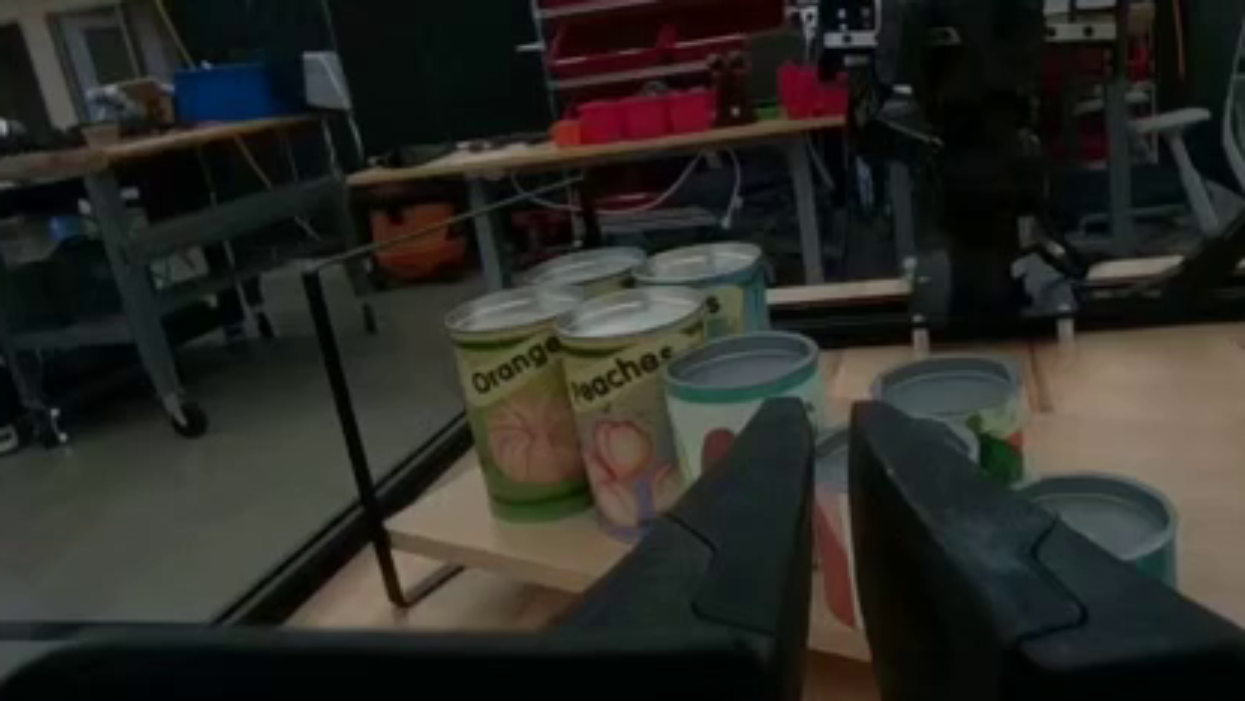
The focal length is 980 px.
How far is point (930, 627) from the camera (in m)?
0.078
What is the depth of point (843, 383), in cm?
71.9
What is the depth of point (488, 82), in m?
4.479
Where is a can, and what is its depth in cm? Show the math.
Location: (500, 326)
Edges: (513, 291), (523, 520)
Size in the image = √((523 − 513)² + (520 − 291)²) = 229 px
Real size ≈ 11.2 cm
Depth = focal length × real size / size in the image = 980 × 11.2 / 229 = 47.9 cm
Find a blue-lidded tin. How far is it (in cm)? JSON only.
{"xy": [714, 266], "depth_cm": 51.0}
